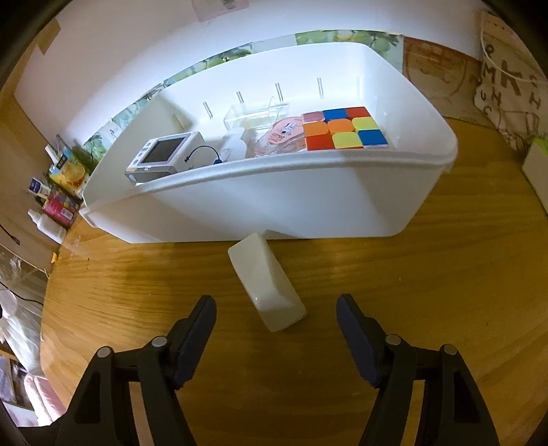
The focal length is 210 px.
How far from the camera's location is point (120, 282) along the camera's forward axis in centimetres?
19.1

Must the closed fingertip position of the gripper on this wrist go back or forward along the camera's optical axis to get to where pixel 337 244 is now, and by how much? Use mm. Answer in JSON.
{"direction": "forward", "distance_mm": 21}

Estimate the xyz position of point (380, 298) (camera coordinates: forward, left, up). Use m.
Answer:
(0.125, -0.068, -0.037)

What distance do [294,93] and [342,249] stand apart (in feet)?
0.772

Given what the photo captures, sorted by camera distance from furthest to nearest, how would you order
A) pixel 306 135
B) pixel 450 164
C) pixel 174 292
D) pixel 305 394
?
1. pixel 174 292
2. pixel 306 135
3. pixel 305 394
4. pixel 450 164

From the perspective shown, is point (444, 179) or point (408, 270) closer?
point (408, 270)

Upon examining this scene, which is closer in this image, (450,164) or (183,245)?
(450,164)

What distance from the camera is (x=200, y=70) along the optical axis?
8.73 inches

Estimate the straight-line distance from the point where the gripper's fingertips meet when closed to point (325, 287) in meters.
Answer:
0.033

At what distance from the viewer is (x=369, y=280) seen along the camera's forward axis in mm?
133

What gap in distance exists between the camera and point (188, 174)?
0.308 feet

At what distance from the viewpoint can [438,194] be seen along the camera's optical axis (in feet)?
0.473

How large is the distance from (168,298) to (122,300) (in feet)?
0.247

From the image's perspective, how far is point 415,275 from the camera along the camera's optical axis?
0.124m

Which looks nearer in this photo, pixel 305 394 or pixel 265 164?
pixel 265 164

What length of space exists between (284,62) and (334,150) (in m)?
0.235

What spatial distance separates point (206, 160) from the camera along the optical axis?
0.613ft

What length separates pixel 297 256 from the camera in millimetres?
154

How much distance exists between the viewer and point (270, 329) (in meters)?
0.123

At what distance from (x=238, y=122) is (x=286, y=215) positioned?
8.25 inches

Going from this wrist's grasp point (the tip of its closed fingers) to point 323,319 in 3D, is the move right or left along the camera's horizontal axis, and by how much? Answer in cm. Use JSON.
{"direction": "right", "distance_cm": 2.9}

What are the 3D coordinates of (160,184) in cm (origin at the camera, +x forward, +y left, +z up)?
(10.0, 6.4, 3.1)

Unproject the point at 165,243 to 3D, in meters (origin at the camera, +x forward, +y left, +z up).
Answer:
(0.195, 0.115, -0.001)

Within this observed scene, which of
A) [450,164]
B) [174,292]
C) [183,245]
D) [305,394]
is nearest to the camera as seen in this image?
[450,164]

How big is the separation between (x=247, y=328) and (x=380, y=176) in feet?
0.409

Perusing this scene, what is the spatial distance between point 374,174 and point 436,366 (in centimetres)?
8.7

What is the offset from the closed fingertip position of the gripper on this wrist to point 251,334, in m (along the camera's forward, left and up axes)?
(0.007, 0.019, -0.027)
